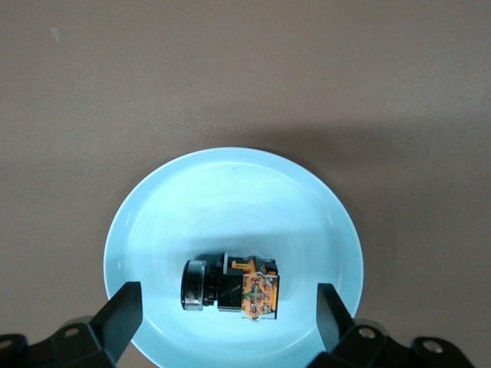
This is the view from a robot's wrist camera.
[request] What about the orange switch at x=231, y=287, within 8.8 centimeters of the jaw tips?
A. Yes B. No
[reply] A.
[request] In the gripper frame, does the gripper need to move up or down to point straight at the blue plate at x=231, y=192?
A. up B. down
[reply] A.
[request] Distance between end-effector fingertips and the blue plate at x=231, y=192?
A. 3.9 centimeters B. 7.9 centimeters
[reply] B.
